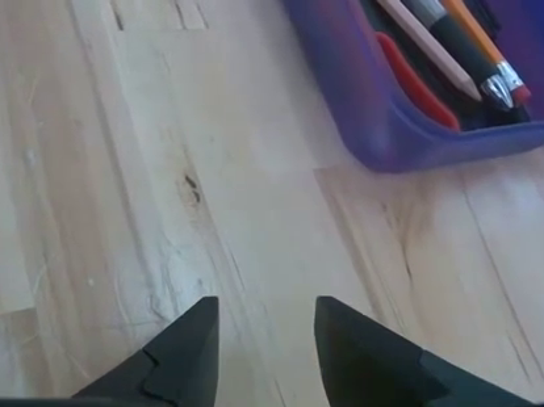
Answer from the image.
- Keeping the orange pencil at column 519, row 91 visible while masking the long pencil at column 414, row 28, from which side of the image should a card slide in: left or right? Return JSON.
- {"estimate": "left"}
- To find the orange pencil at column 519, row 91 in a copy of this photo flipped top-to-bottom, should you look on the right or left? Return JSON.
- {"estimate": "right"}
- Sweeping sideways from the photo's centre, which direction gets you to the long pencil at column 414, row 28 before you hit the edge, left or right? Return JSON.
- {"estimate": "right"}
